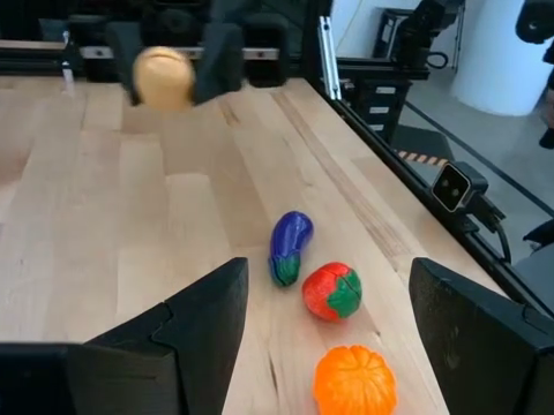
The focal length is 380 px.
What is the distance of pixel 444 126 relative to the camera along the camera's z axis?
105.03 inches

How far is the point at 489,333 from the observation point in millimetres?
65

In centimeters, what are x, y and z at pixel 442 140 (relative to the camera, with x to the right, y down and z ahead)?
(112.0, -45.6, 247.4)

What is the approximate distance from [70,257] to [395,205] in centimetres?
32.9

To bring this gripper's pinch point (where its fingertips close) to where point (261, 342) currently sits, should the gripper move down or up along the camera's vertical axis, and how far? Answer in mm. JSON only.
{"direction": "down", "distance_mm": 78}

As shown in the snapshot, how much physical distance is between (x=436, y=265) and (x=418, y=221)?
13.05 inches

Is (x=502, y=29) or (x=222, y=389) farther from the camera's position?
(x=502, y=29)

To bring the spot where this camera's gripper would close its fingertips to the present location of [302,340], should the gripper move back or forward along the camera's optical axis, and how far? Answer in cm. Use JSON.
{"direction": "forward", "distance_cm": 16.5}

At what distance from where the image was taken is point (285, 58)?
340mm

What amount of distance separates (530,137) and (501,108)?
396 mm

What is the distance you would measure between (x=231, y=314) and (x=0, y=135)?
0.492 metres

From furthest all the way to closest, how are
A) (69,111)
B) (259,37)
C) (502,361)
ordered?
(69,111) > (259,37) > (502,361)

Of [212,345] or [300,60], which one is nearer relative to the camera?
[212,345]

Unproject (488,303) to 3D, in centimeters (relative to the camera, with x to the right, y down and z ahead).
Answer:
(4.3, 1.9, 7.3)

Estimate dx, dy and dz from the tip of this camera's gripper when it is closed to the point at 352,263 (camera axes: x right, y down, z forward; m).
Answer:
(0.055, 0.032, 0.234)

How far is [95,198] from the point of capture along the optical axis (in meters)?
0.378

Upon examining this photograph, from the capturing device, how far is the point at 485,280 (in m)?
0.342

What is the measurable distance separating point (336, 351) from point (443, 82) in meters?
3.736

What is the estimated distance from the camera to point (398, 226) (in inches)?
15.49

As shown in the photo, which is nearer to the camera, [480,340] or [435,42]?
[480,340]

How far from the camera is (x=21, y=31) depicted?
842 millimetres

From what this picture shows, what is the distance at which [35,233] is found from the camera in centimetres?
33.3

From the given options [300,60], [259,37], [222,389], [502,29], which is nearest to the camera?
[222,389]

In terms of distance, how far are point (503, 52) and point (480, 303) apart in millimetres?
3361

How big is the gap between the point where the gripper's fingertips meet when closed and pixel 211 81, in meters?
0.228

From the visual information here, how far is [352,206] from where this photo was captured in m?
0.413

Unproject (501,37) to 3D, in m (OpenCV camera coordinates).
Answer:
(1.672, -1.268, 2.696)
